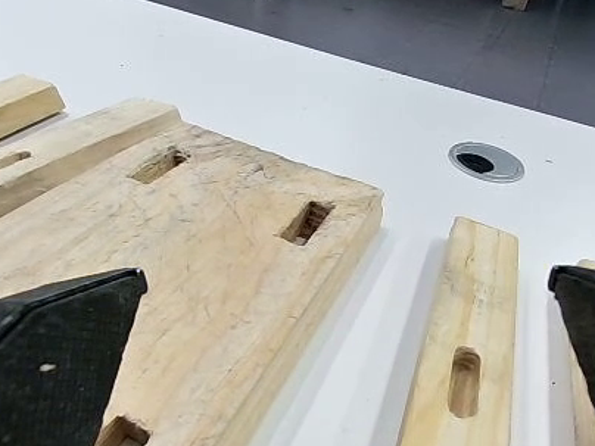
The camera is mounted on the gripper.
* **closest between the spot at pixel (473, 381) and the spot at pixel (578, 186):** The spot at pixel (473, 381).
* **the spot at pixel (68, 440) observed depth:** 7.4cm.
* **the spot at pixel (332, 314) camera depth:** 21.7cm.
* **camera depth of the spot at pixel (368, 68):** 49.1cm.
